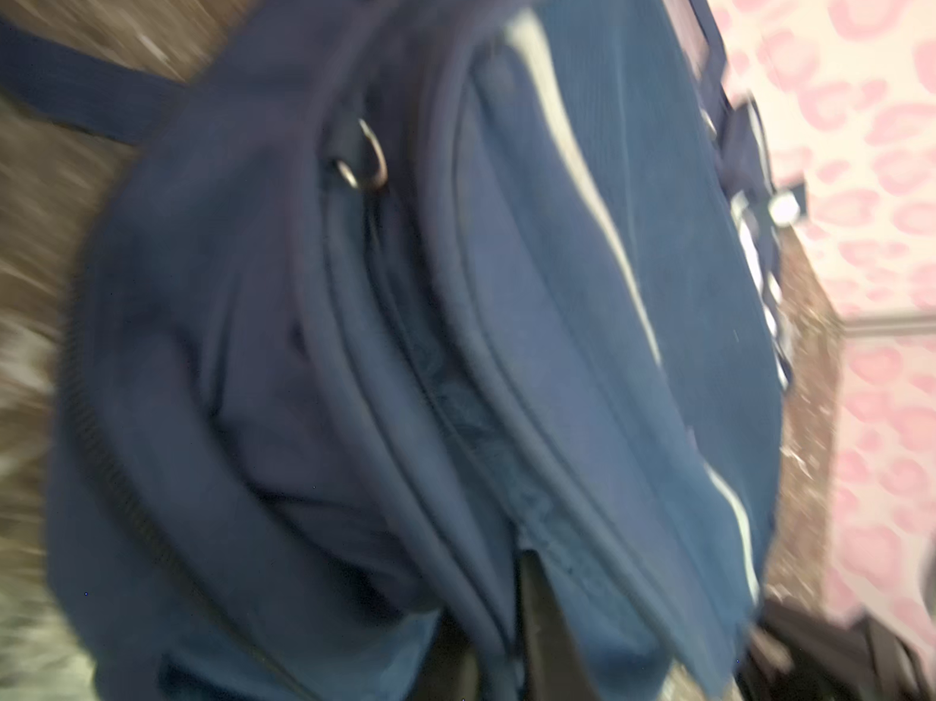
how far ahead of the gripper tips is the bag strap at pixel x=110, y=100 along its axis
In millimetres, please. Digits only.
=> 99
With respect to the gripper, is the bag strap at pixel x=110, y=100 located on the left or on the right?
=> left
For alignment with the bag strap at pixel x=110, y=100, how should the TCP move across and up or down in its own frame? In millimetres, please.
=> left: 133 / up: 97
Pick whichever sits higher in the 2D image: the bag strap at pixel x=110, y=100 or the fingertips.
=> the bag strap at pixel x=110, y=100
